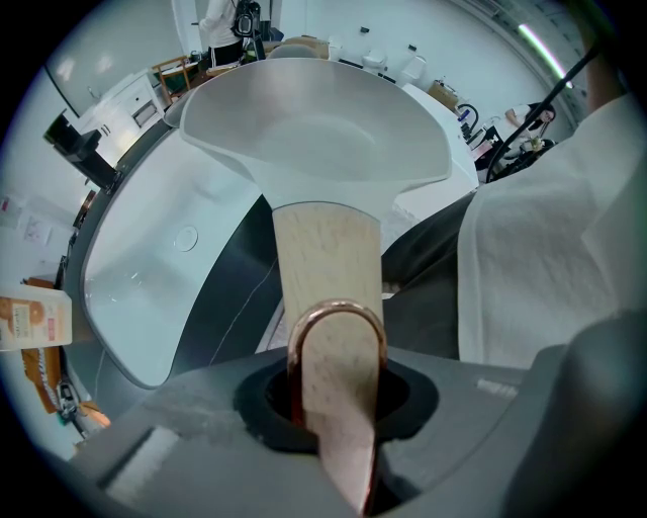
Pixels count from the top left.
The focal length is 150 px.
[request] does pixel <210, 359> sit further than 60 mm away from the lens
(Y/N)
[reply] Y.
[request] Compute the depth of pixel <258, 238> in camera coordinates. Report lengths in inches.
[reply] About 7.7 in.
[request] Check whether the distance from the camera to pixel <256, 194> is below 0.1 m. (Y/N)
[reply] N.
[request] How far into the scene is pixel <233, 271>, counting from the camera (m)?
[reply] About 0.176 m.
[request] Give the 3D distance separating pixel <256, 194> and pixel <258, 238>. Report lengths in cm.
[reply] About 11.1 cm.
